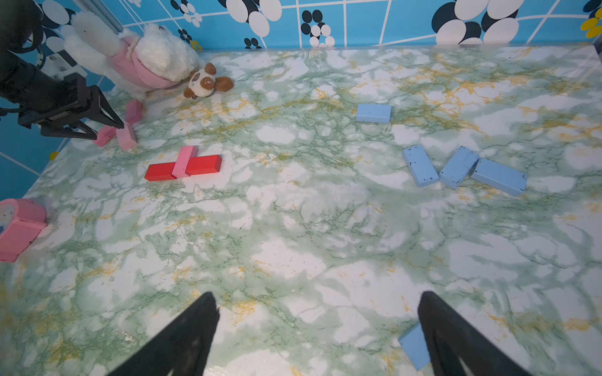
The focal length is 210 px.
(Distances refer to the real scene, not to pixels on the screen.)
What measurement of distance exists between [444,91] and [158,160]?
583 millimetres

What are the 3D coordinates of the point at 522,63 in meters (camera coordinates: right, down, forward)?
(0.398, -0.213, 0.397)

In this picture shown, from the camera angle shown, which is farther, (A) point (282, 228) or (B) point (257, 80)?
(B) point (257, 80)

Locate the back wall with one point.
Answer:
(373, 113)

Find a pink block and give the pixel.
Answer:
[183,160]

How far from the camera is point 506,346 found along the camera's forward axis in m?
0.230

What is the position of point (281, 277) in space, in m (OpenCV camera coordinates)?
(-0.043, 0.123, 0.296)

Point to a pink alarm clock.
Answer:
(20, 225)

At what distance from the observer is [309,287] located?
0.935 feet

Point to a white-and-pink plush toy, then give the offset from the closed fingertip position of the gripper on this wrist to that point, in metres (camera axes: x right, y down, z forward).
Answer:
[155,55], offset (-0.328, -0.300, 0.341)

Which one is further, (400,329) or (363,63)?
(363,63)

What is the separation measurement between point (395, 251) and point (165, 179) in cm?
42.5

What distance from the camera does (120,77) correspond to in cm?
48.8

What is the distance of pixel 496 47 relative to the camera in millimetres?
426

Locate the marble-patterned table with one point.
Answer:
[293, 247]

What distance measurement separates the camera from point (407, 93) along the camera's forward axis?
0.406 m

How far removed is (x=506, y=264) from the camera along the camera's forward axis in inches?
10.35

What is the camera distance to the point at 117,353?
287 mm

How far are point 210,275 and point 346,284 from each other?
200mm

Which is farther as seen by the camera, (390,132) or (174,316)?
(390,132)

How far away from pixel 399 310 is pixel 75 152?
725 mm

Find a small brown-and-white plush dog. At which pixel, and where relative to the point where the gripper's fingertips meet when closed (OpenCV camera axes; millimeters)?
[204,83], offset (-246, -264, 380)

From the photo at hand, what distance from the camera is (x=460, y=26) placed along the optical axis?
0.446 metres
